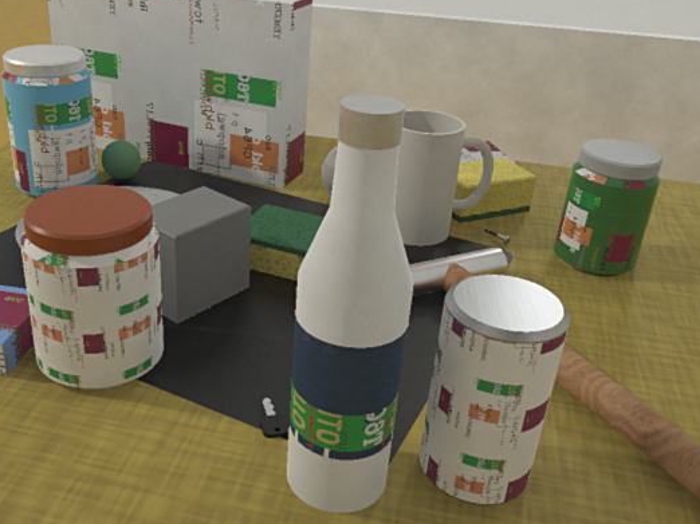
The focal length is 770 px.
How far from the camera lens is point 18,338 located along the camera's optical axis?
52.4 centimetres

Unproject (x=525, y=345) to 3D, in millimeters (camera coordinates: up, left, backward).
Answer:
(-42, -89, -398)

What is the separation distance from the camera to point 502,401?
41.5cm

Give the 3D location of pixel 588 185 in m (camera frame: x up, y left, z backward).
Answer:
(0.067, -0.206, -0.686)

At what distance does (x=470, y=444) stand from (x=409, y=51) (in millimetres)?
801

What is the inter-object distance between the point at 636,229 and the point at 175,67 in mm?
493

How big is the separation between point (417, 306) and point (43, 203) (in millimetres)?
311

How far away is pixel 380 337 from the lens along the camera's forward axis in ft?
1.264

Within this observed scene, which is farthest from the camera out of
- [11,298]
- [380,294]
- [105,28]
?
[105,28]

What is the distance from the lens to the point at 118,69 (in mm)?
844

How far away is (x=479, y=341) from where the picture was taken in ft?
1.322

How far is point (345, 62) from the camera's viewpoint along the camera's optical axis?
1.145 m

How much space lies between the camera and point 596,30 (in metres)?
1.078

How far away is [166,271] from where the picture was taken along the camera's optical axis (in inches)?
22.60

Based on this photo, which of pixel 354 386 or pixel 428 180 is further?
pixel 428 180

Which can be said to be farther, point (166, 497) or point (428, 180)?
point (428, 180)

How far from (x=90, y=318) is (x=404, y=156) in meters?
0.341
